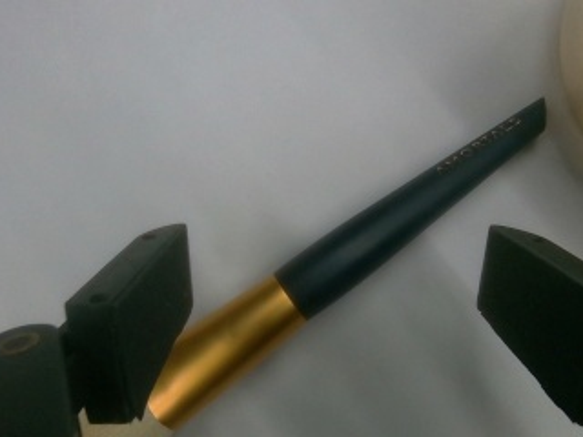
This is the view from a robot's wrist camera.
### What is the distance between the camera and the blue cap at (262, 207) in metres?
I can't find the blue cap in this picture.

